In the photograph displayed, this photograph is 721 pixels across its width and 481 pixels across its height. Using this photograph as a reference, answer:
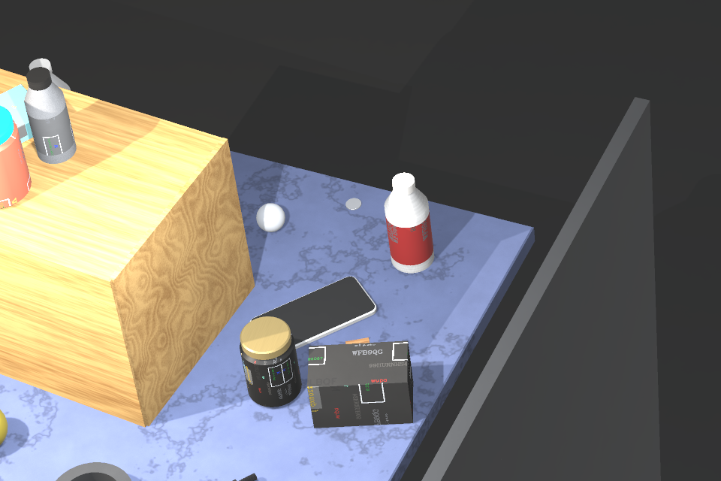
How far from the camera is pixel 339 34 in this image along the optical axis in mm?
4949

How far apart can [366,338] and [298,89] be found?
4.981 ft

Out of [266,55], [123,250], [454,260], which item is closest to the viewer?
[123,250]

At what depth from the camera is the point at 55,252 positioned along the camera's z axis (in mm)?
3219

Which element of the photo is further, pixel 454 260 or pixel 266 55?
pixel 266 55

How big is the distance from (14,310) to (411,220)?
53.4 centimetres

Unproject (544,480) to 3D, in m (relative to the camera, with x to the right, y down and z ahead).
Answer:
(0.231, 0.301, 3.277)

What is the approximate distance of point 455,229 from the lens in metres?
3.563

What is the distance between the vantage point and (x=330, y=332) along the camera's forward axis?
11.304 feet

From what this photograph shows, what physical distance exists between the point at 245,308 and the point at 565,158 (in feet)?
4.219

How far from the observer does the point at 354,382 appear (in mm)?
3278

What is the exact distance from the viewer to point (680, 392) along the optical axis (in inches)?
166.78

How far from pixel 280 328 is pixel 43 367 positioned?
322mm

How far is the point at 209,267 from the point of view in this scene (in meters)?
3.391

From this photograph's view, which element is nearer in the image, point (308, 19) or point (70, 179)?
point (70, 179)

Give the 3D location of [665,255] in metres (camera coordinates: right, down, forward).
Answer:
(0.520, 0.025, 4.457)

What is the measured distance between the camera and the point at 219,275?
11.230ft
